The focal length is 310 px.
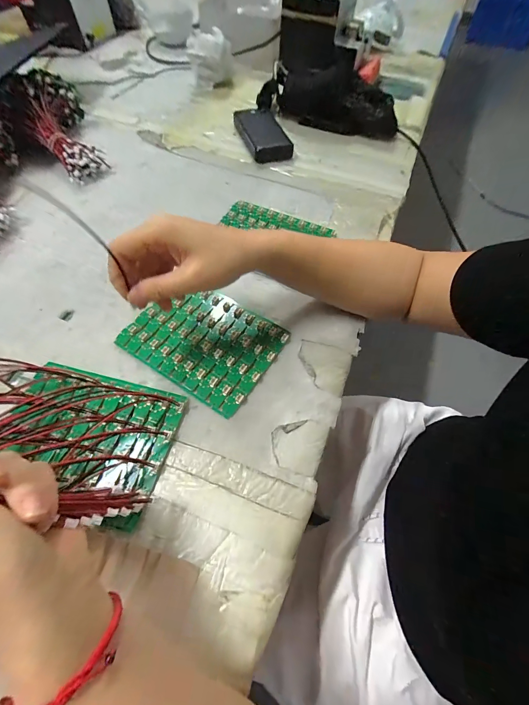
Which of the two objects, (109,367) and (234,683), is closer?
(234,683)

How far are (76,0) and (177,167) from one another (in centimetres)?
54.1

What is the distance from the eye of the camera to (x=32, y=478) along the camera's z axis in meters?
0.17

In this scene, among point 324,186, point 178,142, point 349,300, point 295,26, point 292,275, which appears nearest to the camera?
point 292,275

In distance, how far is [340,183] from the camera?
20.37 inches

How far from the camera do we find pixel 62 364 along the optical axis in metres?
0.34

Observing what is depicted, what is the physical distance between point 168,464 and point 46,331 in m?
0.22

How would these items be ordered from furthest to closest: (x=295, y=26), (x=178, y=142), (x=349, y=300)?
(x=295, y=26) → (x=178, y=142) → (x=349, y=300)

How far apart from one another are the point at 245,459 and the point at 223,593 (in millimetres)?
103

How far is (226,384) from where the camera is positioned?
332mm

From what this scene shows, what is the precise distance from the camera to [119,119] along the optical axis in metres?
0.59

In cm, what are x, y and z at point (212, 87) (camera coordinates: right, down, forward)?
(-11.1, -56.8, 66.4)

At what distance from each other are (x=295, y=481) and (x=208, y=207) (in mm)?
424

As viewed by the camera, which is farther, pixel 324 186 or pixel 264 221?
pixel 324 186

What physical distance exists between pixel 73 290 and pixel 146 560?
0.32 metres

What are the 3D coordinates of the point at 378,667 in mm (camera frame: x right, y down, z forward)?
(130, 359, 352)

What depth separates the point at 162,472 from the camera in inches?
11.35

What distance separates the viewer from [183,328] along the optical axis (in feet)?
1.19

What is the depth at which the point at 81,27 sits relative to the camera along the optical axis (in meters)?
0.70

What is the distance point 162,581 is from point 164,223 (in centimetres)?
28.6

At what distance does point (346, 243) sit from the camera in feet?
1.10

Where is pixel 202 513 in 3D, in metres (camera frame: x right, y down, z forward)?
(-0.054, 0.143, 0.274)

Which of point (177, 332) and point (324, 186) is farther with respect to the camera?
point (324, 186)
